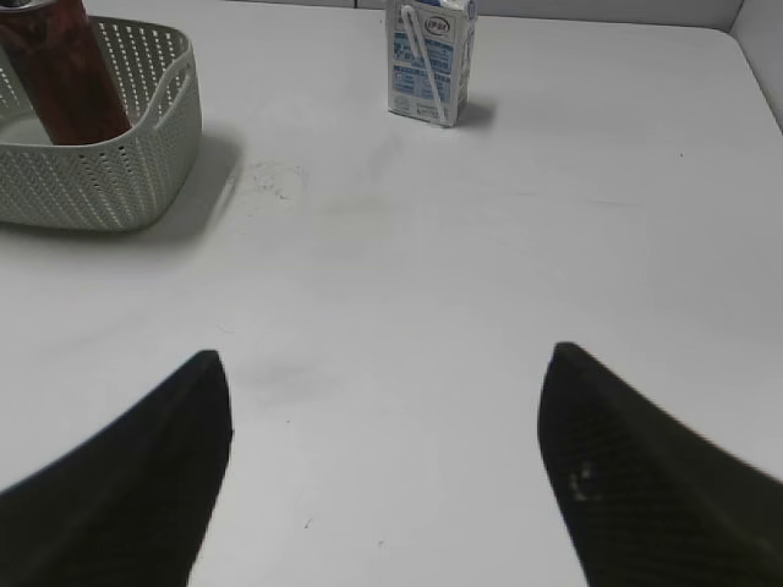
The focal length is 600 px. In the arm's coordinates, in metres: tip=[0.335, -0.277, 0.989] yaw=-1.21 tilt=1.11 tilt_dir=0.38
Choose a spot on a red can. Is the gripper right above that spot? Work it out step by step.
Red can: at (47, 39)
Going straight down, the gripper lands: below the picture
Error right in the picture ≈ -0.198 m
Error up in the picture ≈ 0.278 m
Picture right, in the arm's axes = (cos(yaw), sin(yaw)) = (cos(-1.21), sin(-1.21)) = (0.353, -0.936)
Picture up, in the arm's axes = (-sin(yaw), cos(yaw)) = (0.936, 0.353)
Move = error right × picture right + error up × picture up = -0.198 × (0.353, -0.936) + 0.278 × (0.936, 0.353) = (0.190, 0.283) m
Target = tip + move = (0.335, -0.277) + (0.190, 0.283) = (0.525, 0.006) m
Distance to move = √(0.190² + 0.283²) = 0.341 m
Lined up (within 0.02 m)? 0.341 ≥ 0.02, so no
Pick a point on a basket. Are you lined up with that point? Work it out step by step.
Basket: at (118, 184)
Going straight down, the gripper lands: below the picture
Error right in the picture ≈ -0.171 m
Error up in the picture ≈ 0.228 m
Picture right, in the arm's axes = (cos(yaw), sin(yaw)) = (cos(-1.21), sin(-1.21)) = (0.353, -0.936)
Picture up, in the arm's axes = (-sin(yaw), cos(yaw)) = (0.936, 0.353)
Move = error right × picture right + error up × picture up = -0.171 × (0.353, -0.936) + 0.228 × (0.936, 0.353) = (0.153, 0.241) m
Target = tip + move = (0.335, -0.277) + (0.153, 0.241) = (0.488, -0.036) m
Distance to move = √(0.153² + 0.241²) = 0.285 m
Lined up (within 0.02 m)? 0.285 ≥ 0.02, so no
